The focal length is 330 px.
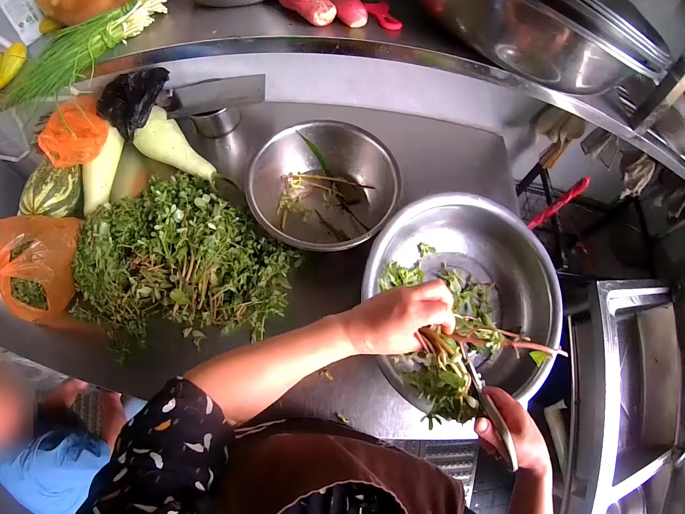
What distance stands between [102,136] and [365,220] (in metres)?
0.652

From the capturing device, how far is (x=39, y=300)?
1.457 feet

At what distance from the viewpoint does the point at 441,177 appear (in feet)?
2.462

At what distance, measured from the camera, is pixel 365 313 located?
1.133 ft

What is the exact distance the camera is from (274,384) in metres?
0.317

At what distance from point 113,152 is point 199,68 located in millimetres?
300

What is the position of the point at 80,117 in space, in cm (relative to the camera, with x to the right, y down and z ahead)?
(-63.1, -36.5, 56.8)

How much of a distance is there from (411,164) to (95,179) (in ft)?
2.437

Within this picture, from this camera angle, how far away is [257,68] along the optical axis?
0.673 m

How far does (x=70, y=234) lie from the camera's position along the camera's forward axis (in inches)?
19.41

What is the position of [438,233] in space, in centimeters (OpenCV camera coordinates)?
(19.3, -4.8, 64.9)

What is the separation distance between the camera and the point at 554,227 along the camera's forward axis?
752 millimetres

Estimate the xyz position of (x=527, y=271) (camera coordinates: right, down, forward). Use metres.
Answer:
(0.369, 0.023, 0.582)

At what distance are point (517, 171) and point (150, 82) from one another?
1031mm

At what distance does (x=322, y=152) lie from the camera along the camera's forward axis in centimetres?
66.3

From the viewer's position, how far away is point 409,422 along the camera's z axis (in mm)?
547

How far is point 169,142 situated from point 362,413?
684mm
